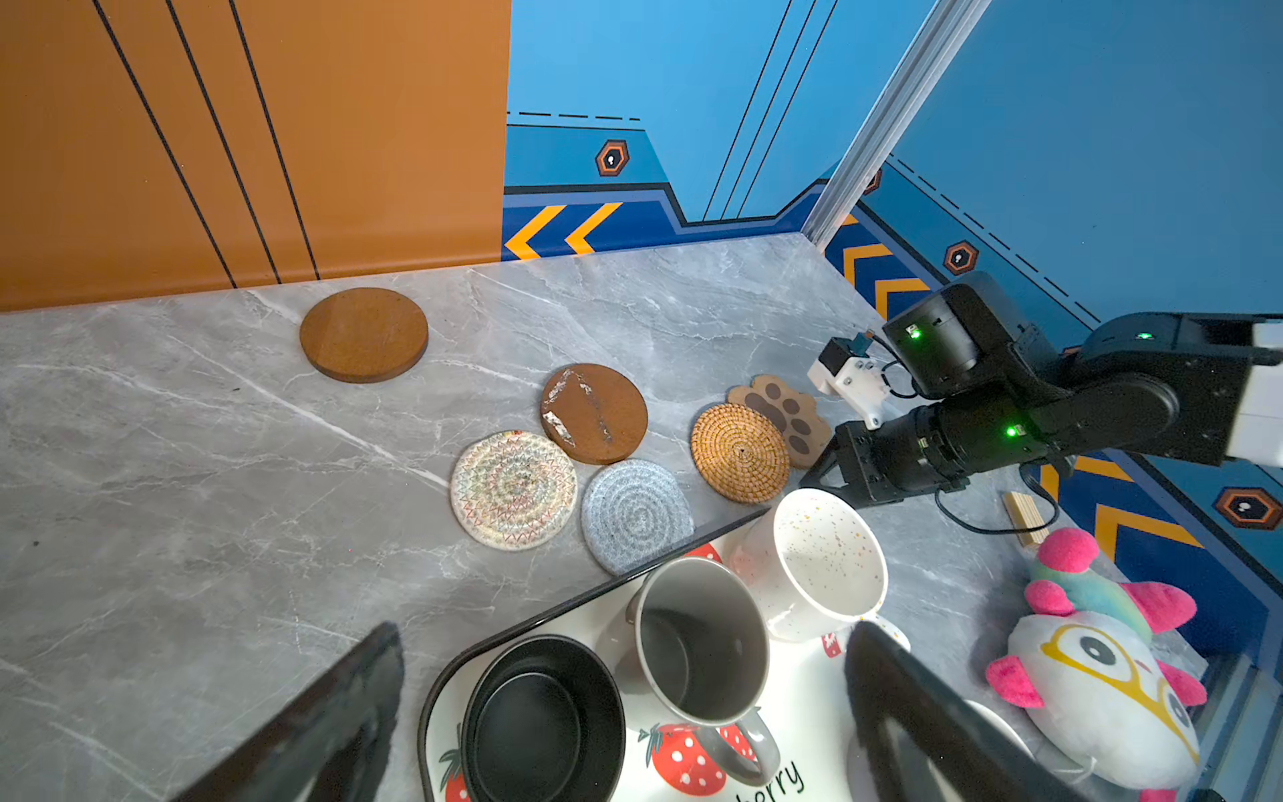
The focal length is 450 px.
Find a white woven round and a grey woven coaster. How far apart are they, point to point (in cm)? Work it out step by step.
White woven round: pixel (514, 486), depth ≈ 39.1 cm
Grey woven coaster: pixel (635, 513), depth ≈ 40.7 cm
Gap in the image plane ≈ 10.8 cm
Depth gap = 40.7 - 39.1 = 1.6 cm
Straight-line distance = √(gap in the image plane² + depth gap²) = √(10.8² + 1.6²) = 10.9 cm
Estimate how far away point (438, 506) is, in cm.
36.8
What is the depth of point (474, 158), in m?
0.477
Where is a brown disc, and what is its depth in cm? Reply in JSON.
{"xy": [363, 332], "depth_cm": 43.2}
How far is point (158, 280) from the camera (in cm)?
42.4
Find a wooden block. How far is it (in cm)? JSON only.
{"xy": [1018, 502], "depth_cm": 53.0}
